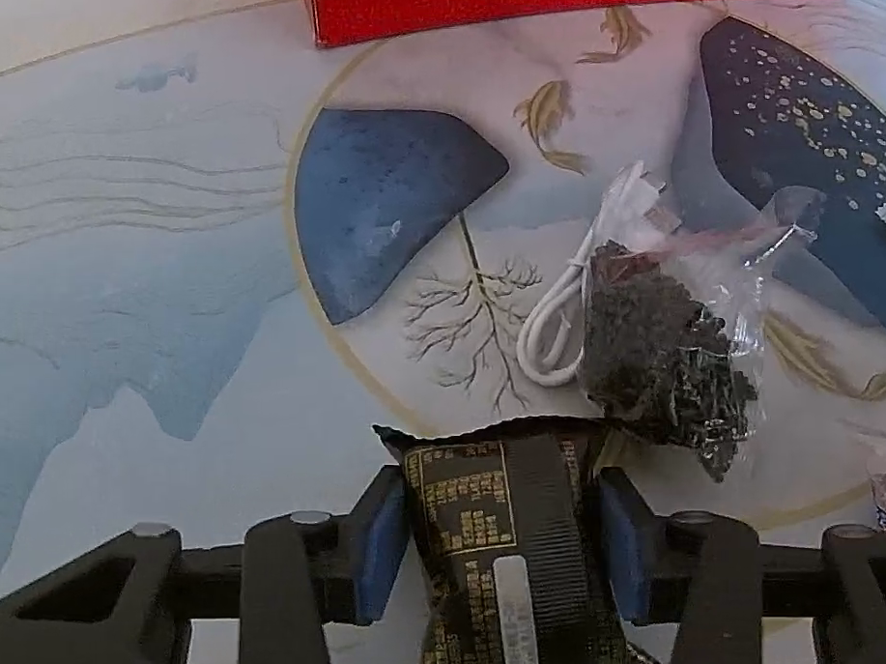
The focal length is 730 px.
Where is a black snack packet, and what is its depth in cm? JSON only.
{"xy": [661, 370], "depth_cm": 15.8}
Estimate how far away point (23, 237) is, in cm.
20.7
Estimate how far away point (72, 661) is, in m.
0.06
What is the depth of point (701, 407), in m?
0.15
